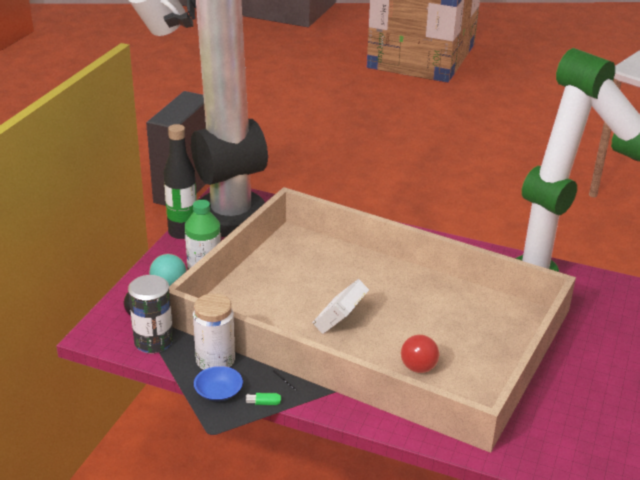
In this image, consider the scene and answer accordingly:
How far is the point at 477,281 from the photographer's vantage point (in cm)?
181.5

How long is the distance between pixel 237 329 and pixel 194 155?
44.4cm

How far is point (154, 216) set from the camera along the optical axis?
10.279 ft

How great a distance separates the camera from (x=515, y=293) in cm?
178.6

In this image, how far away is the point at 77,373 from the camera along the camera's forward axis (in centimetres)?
213.7

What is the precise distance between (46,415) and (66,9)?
3.00 meters

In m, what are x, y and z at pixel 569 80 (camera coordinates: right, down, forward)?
(0.417, -0.267, 1.627)

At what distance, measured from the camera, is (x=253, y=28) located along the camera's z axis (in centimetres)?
446.3

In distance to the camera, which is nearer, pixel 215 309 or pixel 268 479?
pixel 215 309

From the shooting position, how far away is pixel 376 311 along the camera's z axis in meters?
1.74

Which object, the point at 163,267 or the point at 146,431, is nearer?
the point at 163,267

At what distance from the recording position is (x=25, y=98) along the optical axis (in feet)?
12.52

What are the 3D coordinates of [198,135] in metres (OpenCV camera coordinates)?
(-0.232, -0.200, 1.860)

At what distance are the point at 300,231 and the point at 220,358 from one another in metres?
0.44

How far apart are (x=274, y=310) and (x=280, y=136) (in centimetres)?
193.4

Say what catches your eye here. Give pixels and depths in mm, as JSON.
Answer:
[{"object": "plug", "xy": [264, 399], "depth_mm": 1536}, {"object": "box", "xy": [340, 306], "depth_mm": 1641}]

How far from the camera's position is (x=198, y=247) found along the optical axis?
69.94 inches

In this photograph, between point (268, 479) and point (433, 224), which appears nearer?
point (268, 479)
